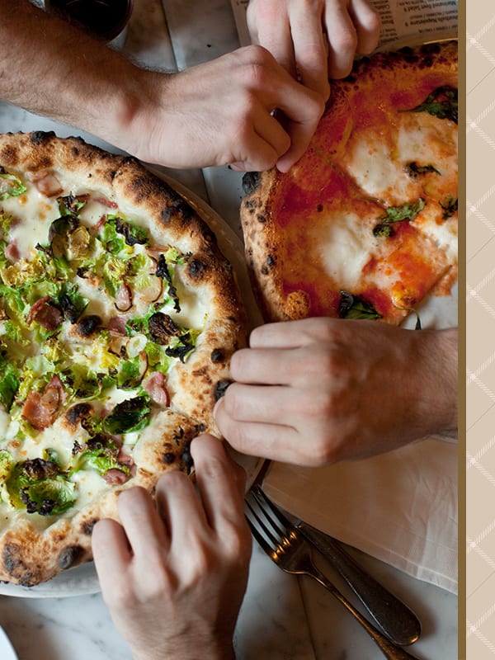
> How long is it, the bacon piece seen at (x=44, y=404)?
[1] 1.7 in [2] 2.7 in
[1]
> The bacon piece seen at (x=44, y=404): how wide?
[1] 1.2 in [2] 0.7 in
[1]
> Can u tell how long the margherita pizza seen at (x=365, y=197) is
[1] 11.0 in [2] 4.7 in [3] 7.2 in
[1]
